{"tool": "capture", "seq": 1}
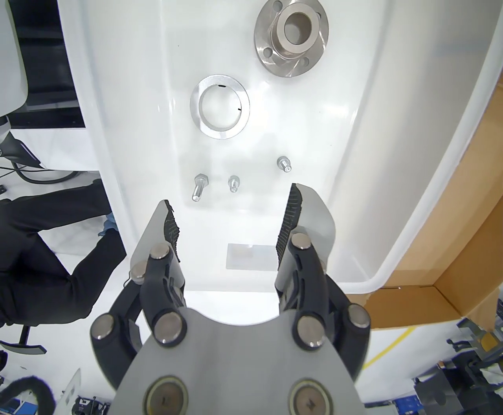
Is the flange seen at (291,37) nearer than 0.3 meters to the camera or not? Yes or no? yes
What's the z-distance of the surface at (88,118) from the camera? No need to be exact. about 0.09 meters
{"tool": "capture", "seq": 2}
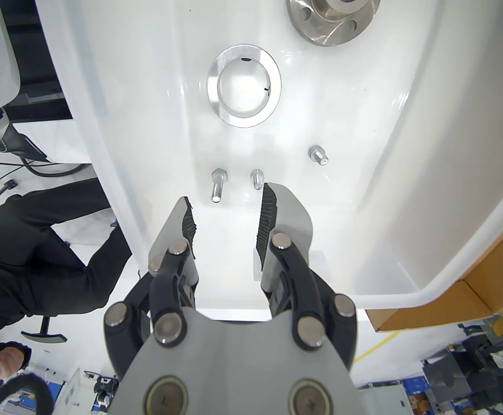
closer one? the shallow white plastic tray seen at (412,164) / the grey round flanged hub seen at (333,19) the grey round flanged hub
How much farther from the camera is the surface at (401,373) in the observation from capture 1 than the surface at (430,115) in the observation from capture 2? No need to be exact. 2.55 meters
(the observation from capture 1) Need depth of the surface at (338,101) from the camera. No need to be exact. about 0.16 meters
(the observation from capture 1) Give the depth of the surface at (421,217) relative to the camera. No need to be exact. about 0.11 meters
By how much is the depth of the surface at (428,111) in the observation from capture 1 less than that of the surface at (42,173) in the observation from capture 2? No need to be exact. 0.82 meters
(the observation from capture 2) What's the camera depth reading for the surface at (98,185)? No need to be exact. about 0.77 meters
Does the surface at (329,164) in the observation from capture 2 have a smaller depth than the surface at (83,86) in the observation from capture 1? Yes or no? no
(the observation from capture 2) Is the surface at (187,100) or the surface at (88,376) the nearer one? the surface at (187,100)
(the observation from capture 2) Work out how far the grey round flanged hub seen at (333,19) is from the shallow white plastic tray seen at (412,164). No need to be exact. about 0.14 meters
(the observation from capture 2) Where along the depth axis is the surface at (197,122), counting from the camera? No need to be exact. about 0.15 meters
